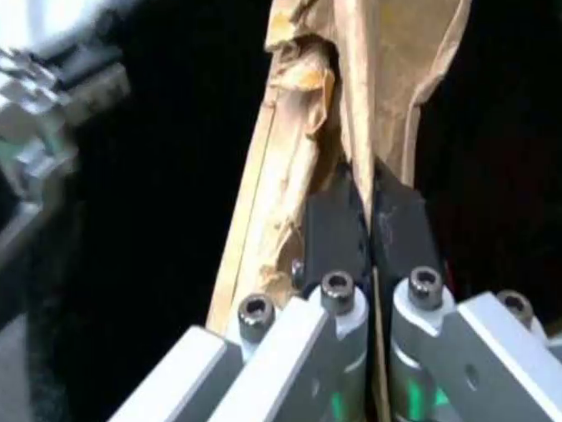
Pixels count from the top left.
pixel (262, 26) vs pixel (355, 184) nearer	Pixel (355, 184).
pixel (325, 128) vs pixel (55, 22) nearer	Pixel (325, 128).
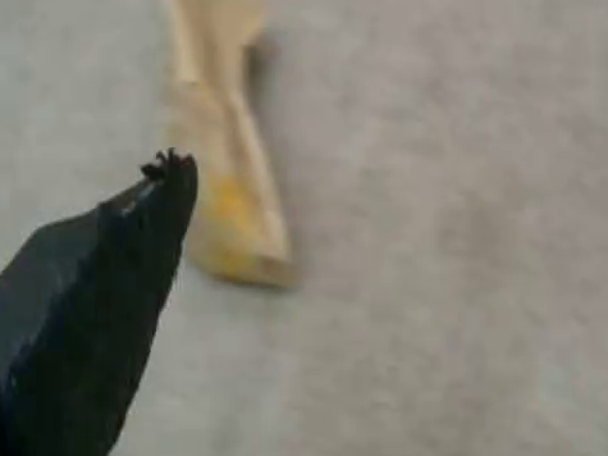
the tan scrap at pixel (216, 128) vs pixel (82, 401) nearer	Pixel (82, 401).
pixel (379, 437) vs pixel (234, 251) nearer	Pixel (379, 437).
